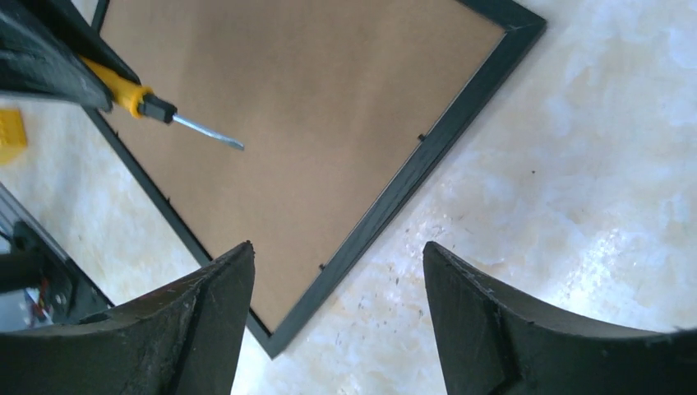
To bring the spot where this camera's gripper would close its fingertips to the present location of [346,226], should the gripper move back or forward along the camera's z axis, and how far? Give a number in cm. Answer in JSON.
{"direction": "forward", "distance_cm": 13.8}

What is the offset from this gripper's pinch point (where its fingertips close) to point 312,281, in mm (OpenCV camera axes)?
(-27, 50, 156)

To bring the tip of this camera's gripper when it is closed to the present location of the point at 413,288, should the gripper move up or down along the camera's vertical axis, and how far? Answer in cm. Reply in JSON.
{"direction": "down", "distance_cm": 4.7}

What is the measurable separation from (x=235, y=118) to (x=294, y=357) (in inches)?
9.10

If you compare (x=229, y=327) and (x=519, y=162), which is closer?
(x=229, y=327)

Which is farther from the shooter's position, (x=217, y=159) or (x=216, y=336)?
(x=217, y=159)

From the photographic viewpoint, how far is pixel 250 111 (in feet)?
1.064

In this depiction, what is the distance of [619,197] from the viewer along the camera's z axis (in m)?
0.205

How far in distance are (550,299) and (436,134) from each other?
0.130 m

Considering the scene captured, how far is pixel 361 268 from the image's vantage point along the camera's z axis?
0.291m

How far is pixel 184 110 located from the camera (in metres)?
0.369

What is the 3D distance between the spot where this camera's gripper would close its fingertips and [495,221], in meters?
0.137

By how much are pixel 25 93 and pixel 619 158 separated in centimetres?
34.4

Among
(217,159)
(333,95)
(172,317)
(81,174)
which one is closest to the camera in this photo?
(172,317)

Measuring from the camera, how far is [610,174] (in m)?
0.206

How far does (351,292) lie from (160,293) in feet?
0.721

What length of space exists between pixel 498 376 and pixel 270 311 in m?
0.285

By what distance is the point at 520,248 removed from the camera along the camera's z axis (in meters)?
0.232

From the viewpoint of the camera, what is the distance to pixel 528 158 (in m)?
0.226

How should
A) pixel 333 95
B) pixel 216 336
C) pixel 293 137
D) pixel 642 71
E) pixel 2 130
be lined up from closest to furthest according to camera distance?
pixel 216 336 → pixel 642 71 → pixel 333 95 → pixel 293 137 → pixel 2 130

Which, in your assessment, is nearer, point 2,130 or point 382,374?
point 382,374

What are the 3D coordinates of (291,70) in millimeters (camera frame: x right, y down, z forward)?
(-48, -109, 299)

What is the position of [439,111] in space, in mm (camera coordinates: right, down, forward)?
(63, -61, 247)

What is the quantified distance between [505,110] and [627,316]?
14.3cm

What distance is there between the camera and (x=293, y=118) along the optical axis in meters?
0.302

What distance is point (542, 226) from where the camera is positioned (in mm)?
225

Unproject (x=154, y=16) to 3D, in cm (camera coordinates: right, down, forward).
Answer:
(-21.1, -19.9, 38.3)
